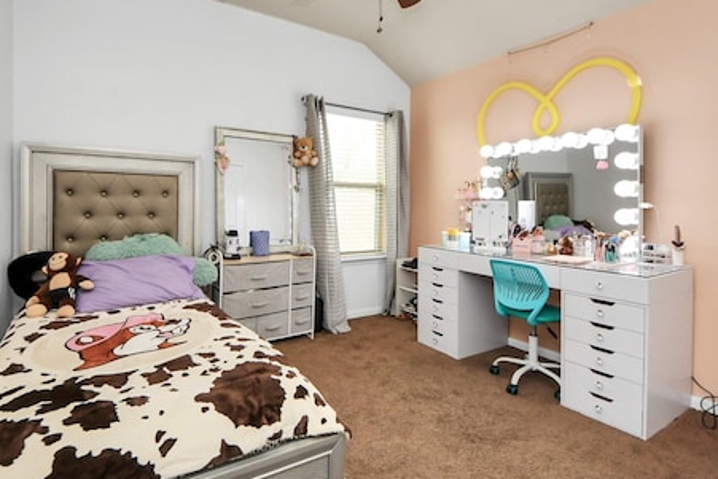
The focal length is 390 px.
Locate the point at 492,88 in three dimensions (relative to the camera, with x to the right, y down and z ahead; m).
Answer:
(1.14, -1.33, 3.43)

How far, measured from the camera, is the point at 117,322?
1738 mm

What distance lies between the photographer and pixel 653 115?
8.37 ft

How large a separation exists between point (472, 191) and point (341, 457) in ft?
8.90

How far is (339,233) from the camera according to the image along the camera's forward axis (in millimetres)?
3891

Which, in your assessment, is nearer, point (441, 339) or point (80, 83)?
point (80, 83)

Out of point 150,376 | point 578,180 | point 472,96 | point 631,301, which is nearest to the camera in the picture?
point 150,376

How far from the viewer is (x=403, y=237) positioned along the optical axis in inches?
162

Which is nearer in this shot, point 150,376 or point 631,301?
point 150,376

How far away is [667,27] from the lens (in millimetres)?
2438

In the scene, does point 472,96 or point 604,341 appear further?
point 472,96

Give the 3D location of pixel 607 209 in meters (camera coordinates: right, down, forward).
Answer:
(1.63, -0.22, 2.78)

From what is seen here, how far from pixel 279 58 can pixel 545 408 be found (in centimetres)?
323

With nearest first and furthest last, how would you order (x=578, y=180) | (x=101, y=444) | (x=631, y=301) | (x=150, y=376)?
(x=101, y=444), (x=150, y=376), (x=631, y=301), (x=578, y=180)

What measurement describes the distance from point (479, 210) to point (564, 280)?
3.18ft

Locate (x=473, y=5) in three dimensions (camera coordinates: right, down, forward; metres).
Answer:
(0.85, -1.79, 2.92)

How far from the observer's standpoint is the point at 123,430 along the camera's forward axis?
3.36ft

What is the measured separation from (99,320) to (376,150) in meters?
2.96

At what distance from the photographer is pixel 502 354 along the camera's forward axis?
3.25 meters

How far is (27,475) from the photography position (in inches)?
34.2

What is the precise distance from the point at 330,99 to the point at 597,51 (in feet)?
6.91

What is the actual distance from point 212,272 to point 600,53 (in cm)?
304

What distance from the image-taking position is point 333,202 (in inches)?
138
